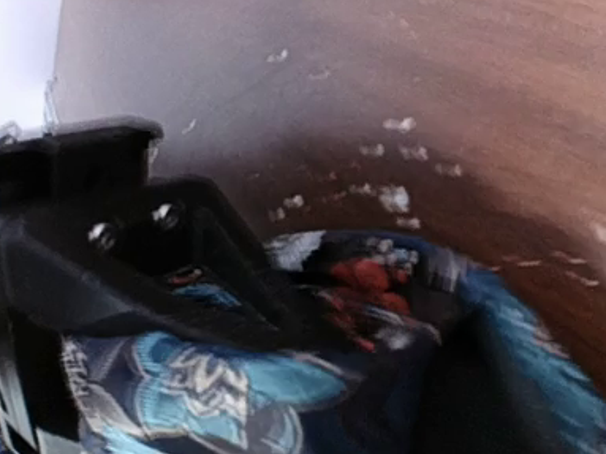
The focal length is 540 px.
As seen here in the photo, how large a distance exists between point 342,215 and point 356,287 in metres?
0.027

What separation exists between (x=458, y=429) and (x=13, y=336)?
0.106 metres

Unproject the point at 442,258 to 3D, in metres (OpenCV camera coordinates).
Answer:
(0.025, 0.006, 0.095)

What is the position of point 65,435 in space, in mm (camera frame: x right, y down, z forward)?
(-63, 54, 124)

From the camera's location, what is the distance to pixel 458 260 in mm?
92

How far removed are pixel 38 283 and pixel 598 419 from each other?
0.363ft

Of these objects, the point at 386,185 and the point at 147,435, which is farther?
the point at 386,185

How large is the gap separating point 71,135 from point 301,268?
2.95 inches

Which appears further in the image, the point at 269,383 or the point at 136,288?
the point at 136,288

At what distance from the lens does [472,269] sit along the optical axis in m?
0.090

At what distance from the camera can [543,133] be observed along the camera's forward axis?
0.080 meters

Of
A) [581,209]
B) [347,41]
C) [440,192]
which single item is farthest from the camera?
[347,41]

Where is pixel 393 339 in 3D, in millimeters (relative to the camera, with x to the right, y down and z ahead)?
(15, 19, 87)

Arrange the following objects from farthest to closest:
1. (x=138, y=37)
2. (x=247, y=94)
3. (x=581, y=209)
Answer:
(x=138, y=37) > (x=247, y=94) > (x=581, y=209)

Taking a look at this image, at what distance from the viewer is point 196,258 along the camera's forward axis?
138 mm

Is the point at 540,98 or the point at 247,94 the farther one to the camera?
the point at 247,94

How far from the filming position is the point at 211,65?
18.9 cm

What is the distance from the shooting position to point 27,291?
0.360 ft

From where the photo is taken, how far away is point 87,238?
0.114m

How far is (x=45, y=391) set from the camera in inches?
5.08

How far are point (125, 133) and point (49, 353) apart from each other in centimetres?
6.5

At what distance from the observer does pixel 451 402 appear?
85mm

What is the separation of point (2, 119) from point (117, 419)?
29.22 inches
